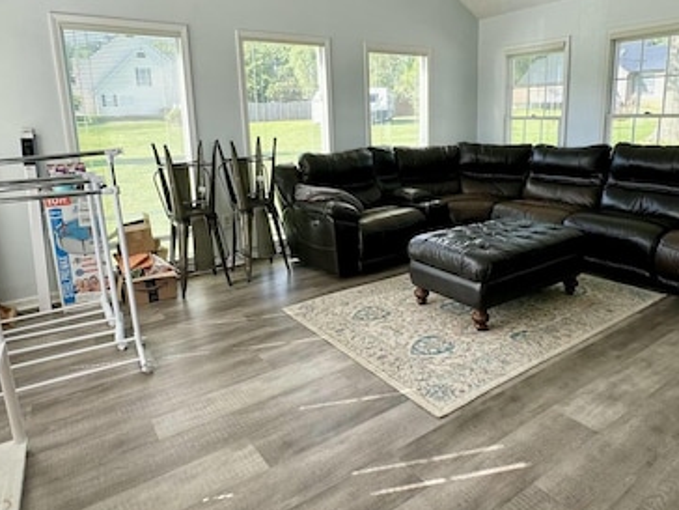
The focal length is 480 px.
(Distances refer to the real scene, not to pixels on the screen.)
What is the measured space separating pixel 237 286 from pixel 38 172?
5.47 ft

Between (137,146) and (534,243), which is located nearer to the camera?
(534,243)

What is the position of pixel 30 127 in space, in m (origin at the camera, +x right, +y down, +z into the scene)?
(-2.21, -0.95, 3.62)

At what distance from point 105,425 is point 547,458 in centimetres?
192

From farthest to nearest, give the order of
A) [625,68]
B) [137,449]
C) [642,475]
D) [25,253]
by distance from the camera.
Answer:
[625,68] → [25,253] → [137,449] → [642,475]

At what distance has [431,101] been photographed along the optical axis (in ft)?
18.5

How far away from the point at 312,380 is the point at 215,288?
172 cm

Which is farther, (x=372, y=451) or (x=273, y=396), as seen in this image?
(x=273, y=396)

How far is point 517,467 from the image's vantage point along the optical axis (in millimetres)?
1878

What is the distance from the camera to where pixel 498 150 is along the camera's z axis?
5.13 metres

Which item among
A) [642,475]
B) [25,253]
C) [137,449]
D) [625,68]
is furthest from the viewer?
[625,68]

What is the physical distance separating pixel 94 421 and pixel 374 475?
1.33 meters

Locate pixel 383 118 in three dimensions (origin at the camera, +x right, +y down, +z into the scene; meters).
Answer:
(0.53, -1.60, 5.39)

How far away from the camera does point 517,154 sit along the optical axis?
16.4 feet

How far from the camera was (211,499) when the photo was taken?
6.15 ft

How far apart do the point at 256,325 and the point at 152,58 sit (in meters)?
2.42

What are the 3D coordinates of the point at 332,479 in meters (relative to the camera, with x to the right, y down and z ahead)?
(-0.01, 0.83, 1.92)

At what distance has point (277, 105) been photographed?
4.64 metres

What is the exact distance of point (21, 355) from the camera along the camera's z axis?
311 centimetres

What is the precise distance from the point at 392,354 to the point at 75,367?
69.9 inches

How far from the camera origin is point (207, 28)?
13.4 feet

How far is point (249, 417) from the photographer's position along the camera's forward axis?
2.32 m

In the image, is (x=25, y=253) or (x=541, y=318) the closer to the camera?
(x=541, y=318)
